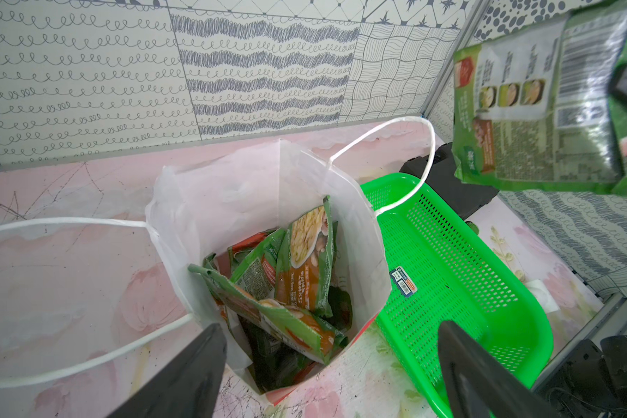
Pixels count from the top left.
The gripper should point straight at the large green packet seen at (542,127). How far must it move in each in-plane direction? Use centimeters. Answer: Right by 16.1 centimetres, up by 5.3 centimetres.
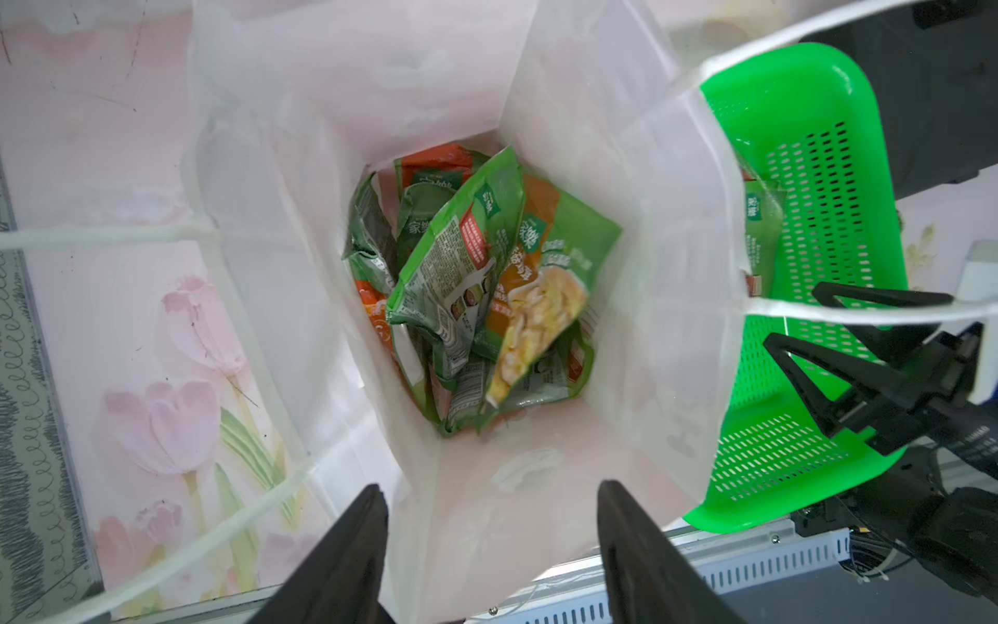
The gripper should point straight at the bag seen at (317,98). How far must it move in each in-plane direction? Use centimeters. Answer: Left by 8.5 centimetres, up by 9.5 centimetres.
